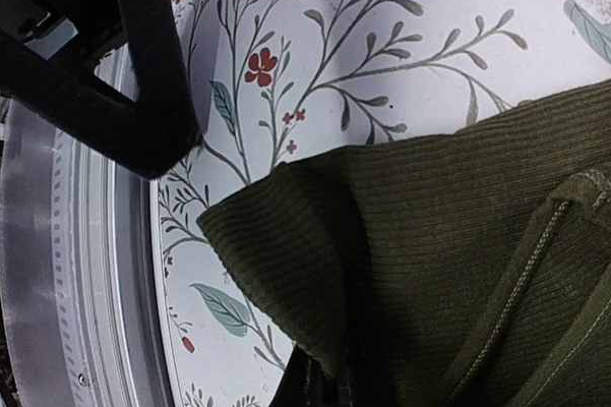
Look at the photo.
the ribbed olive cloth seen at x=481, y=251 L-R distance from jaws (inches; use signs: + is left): -1.4
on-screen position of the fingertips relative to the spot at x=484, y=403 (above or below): above
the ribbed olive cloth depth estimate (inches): 3.0
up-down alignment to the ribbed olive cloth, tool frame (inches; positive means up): 1.4
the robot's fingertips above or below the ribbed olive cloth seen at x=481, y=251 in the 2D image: below
